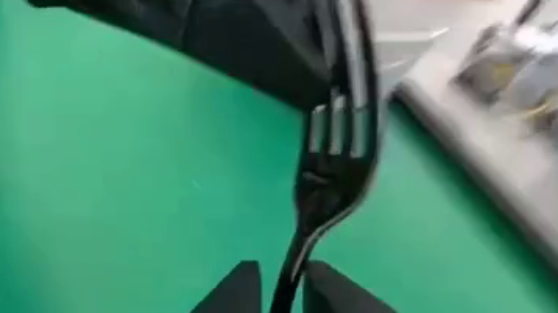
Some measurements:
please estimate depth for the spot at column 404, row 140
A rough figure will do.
49 centimeters.
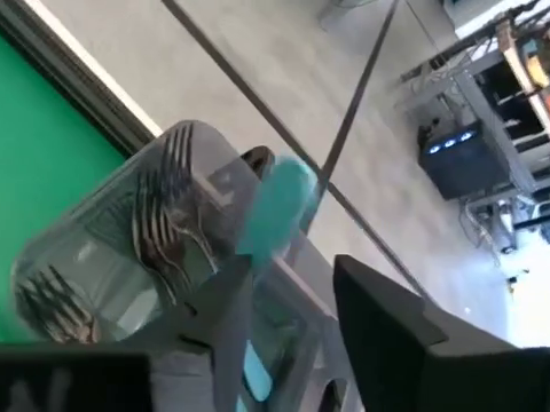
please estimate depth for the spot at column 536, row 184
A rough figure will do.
298 centimeters.
